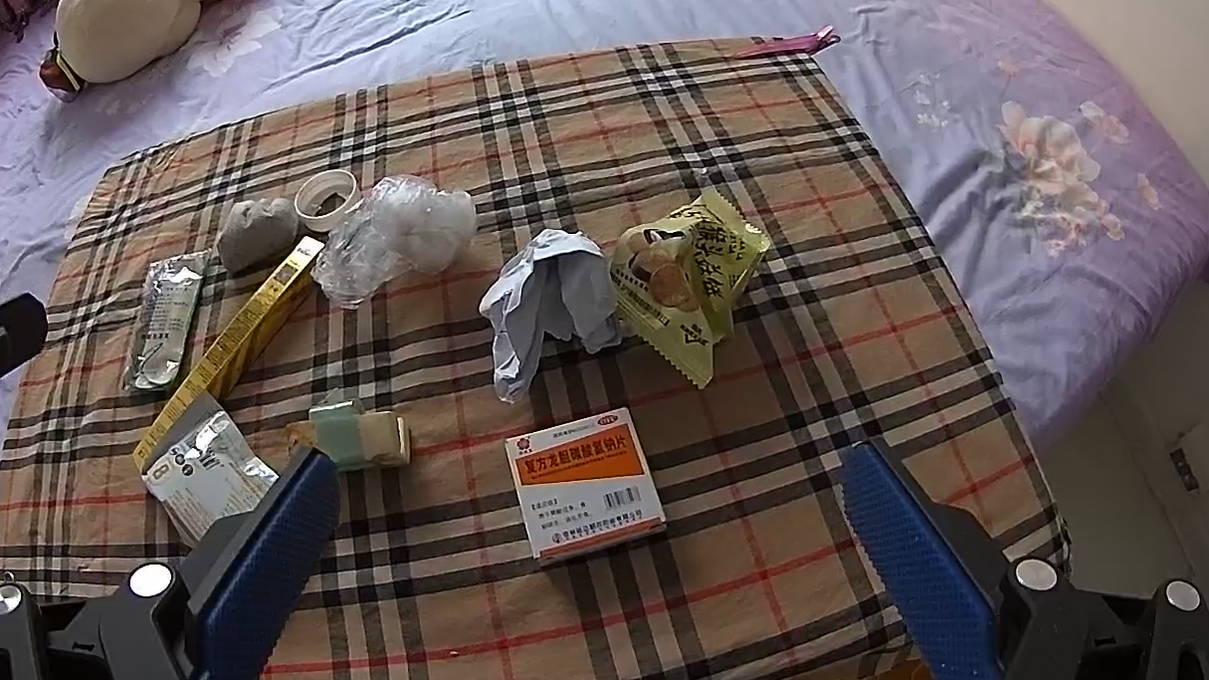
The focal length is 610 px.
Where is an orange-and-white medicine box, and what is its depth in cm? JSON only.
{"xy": [583, 481], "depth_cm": 21.8}
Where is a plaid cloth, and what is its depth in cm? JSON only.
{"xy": [428, 611], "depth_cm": 20.4}
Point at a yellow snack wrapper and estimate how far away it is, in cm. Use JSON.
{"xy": [677, 270], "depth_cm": 23.9}
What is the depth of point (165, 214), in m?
0.346
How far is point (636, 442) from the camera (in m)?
0.226
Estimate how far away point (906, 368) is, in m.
0.254
